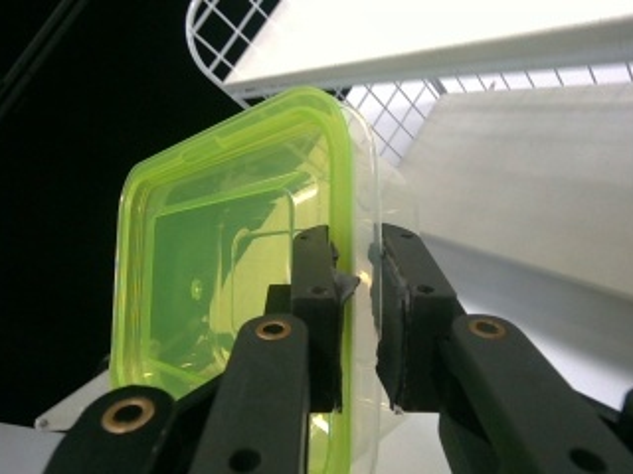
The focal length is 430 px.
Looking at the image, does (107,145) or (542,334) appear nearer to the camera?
(542,334)

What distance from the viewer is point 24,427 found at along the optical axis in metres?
1.132

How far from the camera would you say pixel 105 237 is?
1.124m

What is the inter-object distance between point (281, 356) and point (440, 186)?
13.45 inches

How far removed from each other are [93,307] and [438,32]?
1224 mm

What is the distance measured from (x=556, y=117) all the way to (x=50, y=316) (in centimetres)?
121.3

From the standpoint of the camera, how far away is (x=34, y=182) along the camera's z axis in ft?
3.295

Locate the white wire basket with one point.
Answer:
[224, 30]

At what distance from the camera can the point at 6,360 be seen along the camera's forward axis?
109.3 cm

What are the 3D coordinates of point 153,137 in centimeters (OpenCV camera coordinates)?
(-42.2, -25.9, 110.8)

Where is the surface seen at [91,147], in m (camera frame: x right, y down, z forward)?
(-0.548, -0.220, 1.044)

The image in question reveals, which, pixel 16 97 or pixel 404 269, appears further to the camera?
pixel 16 97

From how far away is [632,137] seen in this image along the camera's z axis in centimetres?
28.0

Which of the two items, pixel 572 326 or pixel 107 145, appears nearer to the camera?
pixel 572 326

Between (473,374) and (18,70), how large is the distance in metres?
1.159

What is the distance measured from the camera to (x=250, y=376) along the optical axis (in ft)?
0.199

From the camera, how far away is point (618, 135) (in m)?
0.287

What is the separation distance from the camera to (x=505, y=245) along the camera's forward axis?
0.307 metres

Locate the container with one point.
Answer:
[212, 257]
